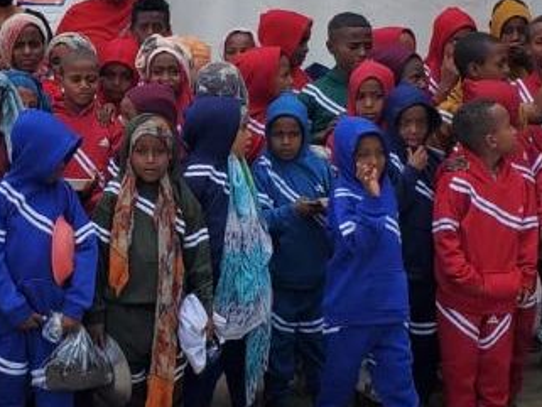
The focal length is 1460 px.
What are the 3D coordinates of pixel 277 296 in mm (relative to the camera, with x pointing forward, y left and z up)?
(5833, -24, -369)

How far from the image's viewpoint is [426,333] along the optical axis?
19.4ft

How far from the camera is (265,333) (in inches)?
216

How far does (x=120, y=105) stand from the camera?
598cm

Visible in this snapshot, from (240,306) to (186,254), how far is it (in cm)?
35

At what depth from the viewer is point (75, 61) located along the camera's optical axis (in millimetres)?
5644

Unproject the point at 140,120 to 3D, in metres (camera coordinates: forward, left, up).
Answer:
(5.00, 0.45, 0.28)

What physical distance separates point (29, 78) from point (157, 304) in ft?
4.58

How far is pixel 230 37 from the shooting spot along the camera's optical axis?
284 inches

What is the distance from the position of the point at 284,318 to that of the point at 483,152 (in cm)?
100

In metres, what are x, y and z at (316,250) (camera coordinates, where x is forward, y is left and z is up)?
(5.72, -0.17, -0.18)

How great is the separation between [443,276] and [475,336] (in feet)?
0.90

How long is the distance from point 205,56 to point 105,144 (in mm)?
1037

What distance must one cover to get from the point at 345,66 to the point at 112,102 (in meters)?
1.13

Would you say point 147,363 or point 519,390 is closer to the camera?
point 147,363

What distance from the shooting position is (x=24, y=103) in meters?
5.68

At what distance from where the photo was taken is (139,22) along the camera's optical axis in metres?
6.95

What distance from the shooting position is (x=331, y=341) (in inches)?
213

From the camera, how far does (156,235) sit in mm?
5036
